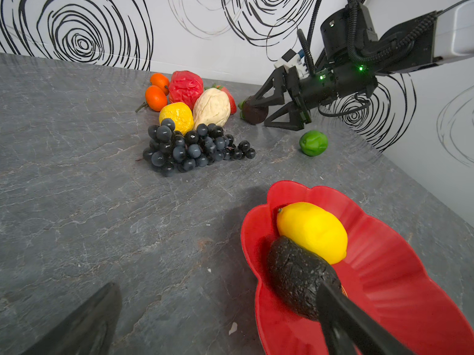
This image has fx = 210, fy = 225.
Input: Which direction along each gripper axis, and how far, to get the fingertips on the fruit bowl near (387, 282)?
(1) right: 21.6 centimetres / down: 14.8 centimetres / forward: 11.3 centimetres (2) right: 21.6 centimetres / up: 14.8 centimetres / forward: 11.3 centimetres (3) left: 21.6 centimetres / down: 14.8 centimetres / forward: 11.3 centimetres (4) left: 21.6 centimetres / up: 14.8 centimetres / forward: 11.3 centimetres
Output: (1)
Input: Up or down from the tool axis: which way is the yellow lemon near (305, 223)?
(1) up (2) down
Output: (2)
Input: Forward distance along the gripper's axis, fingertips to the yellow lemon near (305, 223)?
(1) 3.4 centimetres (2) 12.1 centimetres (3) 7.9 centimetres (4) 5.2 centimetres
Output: (2)
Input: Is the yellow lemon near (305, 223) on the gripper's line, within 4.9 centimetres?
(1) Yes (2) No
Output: (2)
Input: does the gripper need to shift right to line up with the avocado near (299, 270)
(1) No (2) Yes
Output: (2)
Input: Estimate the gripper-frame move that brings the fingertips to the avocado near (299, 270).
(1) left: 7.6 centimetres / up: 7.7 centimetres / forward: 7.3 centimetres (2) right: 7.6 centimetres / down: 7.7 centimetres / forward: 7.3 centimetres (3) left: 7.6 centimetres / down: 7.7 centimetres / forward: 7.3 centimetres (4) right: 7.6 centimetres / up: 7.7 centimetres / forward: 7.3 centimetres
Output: (2)
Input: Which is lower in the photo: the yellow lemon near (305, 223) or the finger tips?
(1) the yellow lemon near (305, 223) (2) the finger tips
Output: (2)
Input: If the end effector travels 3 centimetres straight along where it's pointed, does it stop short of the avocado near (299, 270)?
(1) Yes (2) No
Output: (1)
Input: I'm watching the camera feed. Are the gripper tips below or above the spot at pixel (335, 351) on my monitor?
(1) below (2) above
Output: (2)
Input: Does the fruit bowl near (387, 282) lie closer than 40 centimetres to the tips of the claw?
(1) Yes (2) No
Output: (1)
